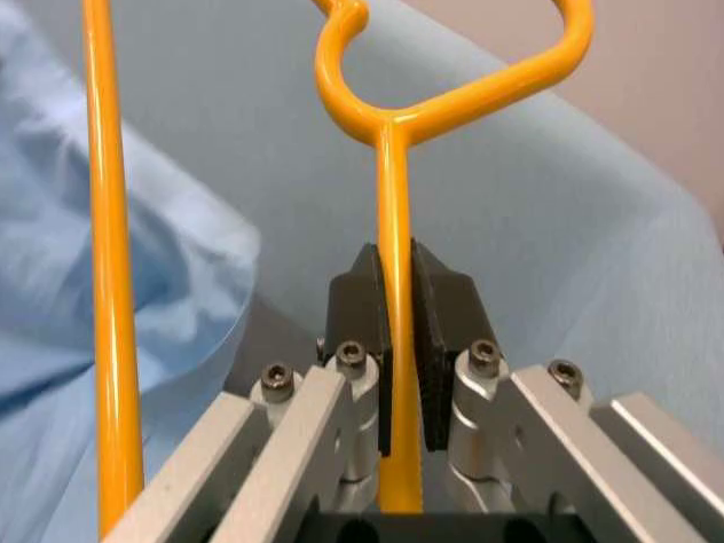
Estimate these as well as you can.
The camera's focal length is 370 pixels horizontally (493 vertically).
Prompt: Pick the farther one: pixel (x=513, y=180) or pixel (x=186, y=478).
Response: pixel (x=513, y=180)

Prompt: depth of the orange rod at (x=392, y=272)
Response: 12.3 cm

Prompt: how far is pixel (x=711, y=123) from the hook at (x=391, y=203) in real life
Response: 56.6 cm

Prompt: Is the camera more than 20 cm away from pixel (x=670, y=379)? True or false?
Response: true

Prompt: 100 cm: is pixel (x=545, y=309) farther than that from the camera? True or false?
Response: false

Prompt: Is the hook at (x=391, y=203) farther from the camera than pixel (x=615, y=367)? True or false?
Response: false

